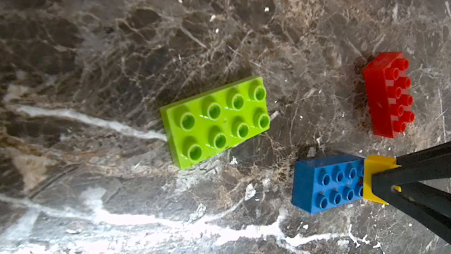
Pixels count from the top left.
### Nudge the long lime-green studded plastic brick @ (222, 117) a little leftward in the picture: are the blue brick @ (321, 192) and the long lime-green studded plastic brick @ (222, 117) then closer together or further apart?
Further apart.

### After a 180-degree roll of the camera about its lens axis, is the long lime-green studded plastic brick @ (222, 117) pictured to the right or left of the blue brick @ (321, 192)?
Right.

